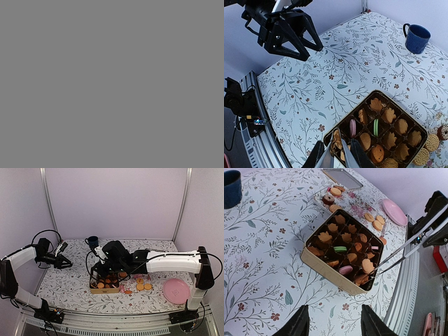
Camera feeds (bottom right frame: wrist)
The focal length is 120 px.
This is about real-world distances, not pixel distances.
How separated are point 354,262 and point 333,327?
0.541ft

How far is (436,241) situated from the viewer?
0.14 meters

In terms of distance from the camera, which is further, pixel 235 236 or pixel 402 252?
pixel 402 252

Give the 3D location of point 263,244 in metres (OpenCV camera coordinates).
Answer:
(-0.169, -0.013, 0.249)

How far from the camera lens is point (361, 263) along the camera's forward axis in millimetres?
275

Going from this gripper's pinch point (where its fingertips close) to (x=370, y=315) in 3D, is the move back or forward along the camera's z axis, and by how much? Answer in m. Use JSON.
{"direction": "back", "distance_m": 0.021}

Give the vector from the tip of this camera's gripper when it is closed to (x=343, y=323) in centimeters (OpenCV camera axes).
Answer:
(1.9, 12.1, 15.0)

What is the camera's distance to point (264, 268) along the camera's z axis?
0.23 m

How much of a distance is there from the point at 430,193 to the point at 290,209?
34.83 inches

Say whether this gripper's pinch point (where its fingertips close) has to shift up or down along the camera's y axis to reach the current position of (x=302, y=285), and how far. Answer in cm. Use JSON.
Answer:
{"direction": "down", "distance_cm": 2.6}

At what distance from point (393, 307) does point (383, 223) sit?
1.122ft

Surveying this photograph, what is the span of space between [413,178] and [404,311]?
2.593 feet

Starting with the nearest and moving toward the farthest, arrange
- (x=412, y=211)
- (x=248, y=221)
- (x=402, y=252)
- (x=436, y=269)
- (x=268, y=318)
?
1. (x=268, y=318)
2. (x=248, y=221)
3. (x=402, y=252)
4. (x=436, y=269)
5. (x=412, y=211)

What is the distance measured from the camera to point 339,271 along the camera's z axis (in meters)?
0.25

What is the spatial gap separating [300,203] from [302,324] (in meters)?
0.36

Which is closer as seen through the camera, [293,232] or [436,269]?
[293,232]

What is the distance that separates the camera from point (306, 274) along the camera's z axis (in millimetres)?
266

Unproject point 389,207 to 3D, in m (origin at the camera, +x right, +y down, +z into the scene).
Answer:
(0.316, -0.249, 0.621)

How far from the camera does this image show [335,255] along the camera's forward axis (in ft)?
0.89

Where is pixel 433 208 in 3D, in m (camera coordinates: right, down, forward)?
(0.163, -0.070, 0.142)

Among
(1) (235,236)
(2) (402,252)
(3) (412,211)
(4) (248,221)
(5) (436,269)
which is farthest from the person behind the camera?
(3) (412,211)

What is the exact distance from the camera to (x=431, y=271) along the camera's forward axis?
0.55 meters

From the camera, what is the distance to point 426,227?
0.468 ft

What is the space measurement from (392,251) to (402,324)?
0.28m

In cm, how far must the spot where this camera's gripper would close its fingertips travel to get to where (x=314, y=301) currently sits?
16.8

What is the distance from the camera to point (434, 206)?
14.2cm
